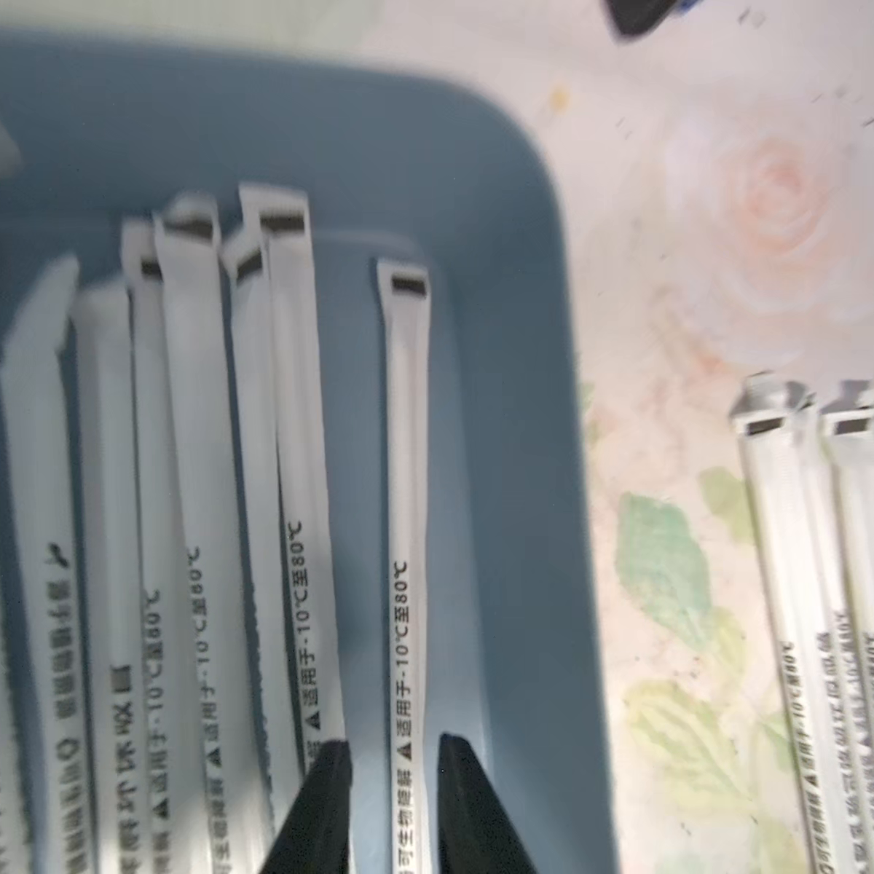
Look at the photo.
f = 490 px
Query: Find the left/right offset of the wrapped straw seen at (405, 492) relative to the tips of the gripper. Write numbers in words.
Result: three millimetres to the right
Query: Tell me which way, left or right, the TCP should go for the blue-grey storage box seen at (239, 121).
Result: left
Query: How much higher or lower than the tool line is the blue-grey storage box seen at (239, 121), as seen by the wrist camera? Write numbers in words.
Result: one hundred one millimetres up
